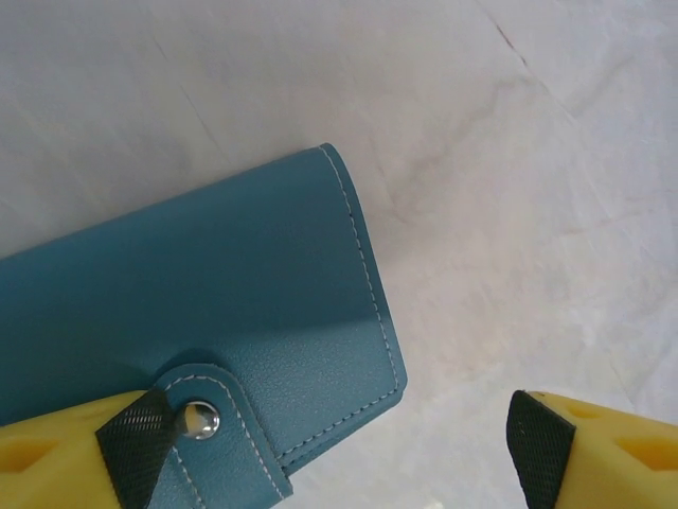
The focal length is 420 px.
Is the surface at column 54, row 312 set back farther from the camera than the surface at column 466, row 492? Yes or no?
no
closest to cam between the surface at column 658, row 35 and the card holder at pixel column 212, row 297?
the card holder at pixel column 212, row 297
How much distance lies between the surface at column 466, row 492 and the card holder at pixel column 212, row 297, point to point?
around 14 centimetres
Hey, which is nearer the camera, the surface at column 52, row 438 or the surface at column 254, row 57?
the surface at column 52, row 438
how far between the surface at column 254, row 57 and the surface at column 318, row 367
around 8 centimetres
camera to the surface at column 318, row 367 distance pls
around 10 centimetres
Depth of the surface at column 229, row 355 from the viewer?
around 9 centimetres
